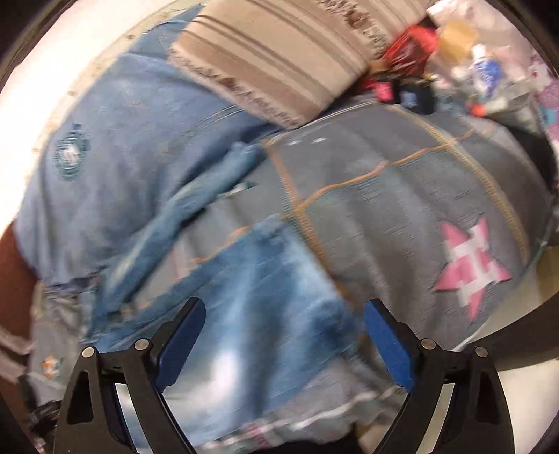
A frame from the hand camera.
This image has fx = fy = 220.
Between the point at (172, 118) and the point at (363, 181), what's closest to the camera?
The point at (363, 181).

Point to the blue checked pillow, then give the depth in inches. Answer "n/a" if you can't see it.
n/a

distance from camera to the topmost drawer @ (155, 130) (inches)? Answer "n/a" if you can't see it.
n/a

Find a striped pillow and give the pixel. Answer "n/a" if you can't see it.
(280, 59)

